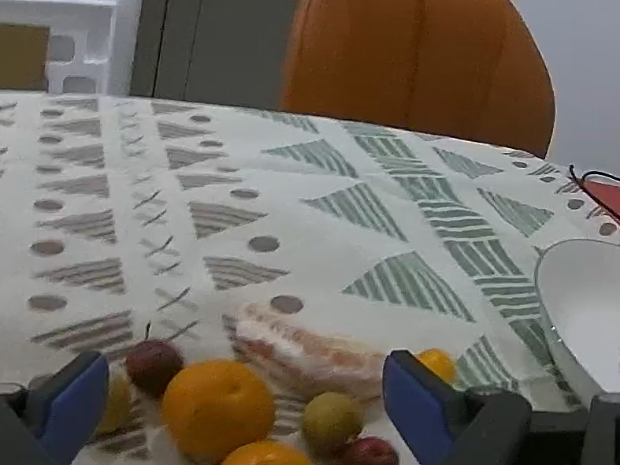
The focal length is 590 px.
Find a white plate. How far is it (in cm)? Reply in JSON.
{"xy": [615, 306], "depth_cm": 34.1}
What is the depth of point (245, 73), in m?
1.676
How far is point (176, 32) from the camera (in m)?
1.575
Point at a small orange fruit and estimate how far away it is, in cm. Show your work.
Location: (217, 405)
Edges: (169, 431), (263, 383)
Size in the image = √((263 − 169)² + (431 − 383)²) = 106 px
Actual size ≈ 3.9 cm
Distance from the camera = focal length × actual size ÷ size in the image = 590 × 3.9 ÷ 106 = 21.7 cm
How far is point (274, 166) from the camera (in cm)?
42.4
